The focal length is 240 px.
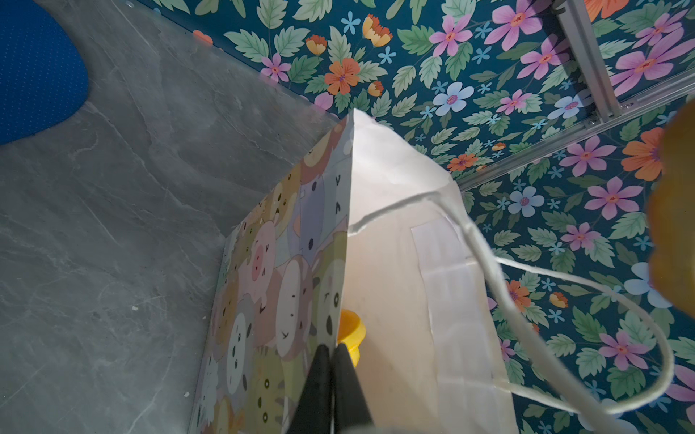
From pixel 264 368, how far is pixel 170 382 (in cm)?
20.2

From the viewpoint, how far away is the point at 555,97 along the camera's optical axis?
57.3cm

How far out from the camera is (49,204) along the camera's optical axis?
24.7cm

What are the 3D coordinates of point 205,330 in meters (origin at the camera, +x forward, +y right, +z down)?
(0.292, -0.157, 0.125)

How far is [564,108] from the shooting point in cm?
59.9

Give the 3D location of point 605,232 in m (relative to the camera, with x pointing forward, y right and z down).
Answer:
(0.582, 0.652, 0.029)

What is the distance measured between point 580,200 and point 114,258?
0.957 metres

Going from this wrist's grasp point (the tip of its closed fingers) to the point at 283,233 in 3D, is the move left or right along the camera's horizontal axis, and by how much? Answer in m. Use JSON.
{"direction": "left", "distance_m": 0.033}

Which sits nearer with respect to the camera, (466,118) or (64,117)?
(64,117)

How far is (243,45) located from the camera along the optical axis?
448mm

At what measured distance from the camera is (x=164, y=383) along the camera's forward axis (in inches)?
10.10

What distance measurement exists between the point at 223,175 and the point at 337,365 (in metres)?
0.352

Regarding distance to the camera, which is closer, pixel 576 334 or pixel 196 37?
pixel 196 37

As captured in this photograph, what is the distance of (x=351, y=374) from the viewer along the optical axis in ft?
0.239

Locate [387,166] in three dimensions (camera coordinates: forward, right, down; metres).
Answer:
(0.188, 0.041, -0.038)

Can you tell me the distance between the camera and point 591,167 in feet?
2.041

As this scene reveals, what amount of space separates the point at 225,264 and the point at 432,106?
0.559 metres

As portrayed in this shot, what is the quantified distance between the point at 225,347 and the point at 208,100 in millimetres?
352

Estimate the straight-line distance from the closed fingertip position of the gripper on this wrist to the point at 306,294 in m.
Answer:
0.030

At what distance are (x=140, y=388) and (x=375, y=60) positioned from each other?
1.928 feet

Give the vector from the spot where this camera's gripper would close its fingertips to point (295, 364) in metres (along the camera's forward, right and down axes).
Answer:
(0.014, -0.017, 0.009)

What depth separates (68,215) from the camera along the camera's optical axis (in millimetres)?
252

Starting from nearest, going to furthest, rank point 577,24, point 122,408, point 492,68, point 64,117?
point 122,408
point 64,117
point 577,24
point 492,68

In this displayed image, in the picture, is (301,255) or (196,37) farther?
(196,37)

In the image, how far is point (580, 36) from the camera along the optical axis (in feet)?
1.383

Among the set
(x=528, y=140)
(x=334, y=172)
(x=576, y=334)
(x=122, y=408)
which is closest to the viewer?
(x=334, y=172)

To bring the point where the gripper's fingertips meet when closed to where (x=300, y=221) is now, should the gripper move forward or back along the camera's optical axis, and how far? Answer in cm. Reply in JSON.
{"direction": "forward", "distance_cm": 4.9}
